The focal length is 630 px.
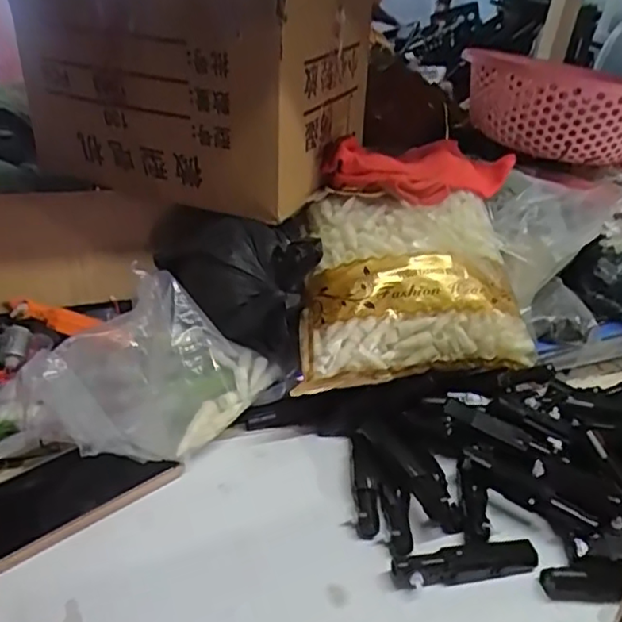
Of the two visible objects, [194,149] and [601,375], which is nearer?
[194,149]

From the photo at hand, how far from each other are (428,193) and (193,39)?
0.251 meters

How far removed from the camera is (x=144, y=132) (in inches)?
23.73

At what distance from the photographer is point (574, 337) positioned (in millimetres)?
668

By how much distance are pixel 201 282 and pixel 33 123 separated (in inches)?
13.67

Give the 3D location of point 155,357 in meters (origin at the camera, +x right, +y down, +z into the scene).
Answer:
(-0.137, 0.041, 0.561)

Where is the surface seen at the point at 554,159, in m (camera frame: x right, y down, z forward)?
(0.321, -0.200, 0.828)

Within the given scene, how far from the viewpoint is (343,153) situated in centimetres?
61.8

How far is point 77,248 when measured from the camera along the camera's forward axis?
2.238ft

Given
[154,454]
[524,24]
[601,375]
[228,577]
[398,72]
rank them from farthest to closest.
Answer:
[524,24] → [398,72] → [601,375] → [154,454] → [228,577]

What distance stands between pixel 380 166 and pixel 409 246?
8.8cm

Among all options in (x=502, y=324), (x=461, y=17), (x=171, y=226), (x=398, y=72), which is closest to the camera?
(x=502, y=324)

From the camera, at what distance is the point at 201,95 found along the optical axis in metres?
0.555

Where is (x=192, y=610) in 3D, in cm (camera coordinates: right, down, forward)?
(-8.3, 21.0, 44.4)

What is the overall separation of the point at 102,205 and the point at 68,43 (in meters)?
0.168

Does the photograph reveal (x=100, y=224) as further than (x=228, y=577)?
Yes

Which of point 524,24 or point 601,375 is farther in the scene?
point 524,24

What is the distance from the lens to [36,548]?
1.537ft

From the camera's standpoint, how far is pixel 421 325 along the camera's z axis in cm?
56.7

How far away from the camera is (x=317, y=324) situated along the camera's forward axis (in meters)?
0.579

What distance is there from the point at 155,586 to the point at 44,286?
31.4cm

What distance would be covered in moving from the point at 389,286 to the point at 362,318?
0.129 feet

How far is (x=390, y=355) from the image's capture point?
572 mm
